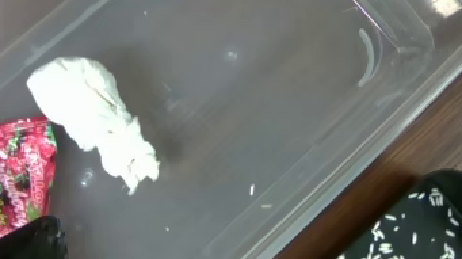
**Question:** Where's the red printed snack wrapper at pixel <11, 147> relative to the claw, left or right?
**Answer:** left

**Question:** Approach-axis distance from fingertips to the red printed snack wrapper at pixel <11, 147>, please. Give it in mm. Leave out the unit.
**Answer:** 149

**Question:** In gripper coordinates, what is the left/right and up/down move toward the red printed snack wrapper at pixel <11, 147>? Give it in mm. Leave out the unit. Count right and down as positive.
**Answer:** (-161, 77)

